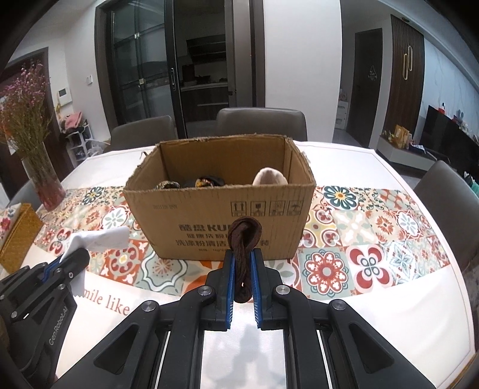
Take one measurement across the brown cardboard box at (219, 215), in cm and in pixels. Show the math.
Actual size ≈ 20.6 cm
Edges: (218, 137), (220, 260)
Size in pixels = √((220 − 218)² + (260 − 137)²) = 123 px
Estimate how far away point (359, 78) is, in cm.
220.5
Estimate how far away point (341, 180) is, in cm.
46.5
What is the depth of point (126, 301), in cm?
23.1
